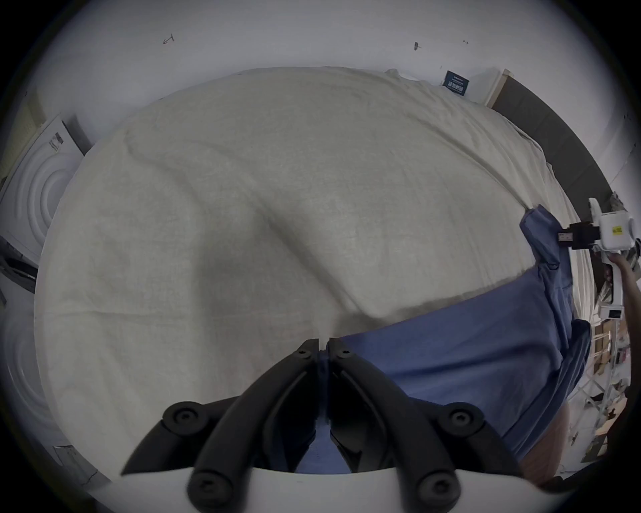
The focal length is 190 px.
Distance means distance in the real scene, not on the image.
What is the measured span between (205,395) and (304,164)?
0.243m

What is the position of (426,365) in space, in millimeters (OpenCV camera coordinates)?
(87, 89, 124)

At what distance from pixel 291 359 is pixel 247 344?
6.0 cm

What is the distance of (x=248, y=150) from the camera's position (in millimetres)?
203

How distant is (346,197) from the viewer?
0.596 ft

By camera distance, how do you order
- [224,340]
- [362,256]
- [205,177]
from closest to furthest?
[224,340] < [362,256] < [205,177]

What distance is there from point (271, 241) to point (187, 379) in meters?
0.141

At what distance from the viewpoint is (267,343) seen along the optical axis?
12.8 cm

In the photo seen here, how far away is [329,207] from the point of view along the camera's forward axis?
176 mm

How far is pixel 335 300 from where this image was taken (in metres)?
0.144

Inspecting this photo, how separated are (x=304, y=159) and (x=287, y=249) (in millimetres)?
114

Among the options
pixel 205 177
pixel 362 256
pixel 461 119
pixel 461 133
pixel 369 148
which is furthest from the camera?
pixel 461 119

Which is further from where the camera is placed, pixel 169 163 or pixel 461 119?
pixel 461 119

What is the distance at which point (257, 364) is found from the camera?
122 mm

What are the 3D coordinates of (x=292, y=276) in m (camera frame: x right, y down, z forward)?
(-0.022, 0.015, 0.149)

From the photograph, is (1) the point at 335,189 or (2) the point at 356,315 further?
(1) the point at 335,189

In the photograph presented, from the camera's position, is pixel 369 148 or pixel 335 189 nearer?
pixel 335 189

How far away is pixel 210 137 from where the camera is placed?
0.217 meters

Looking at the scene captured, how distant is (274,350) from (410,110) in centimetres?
47.2

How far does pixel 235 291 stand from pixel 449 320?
0.606 ft

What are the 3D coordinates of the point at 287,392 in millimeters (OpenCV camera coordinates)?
(-13, 53, 61)

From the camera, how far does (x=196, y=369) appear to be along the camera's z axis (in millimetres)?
114

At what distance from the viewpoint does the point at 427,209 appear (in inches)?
7.35
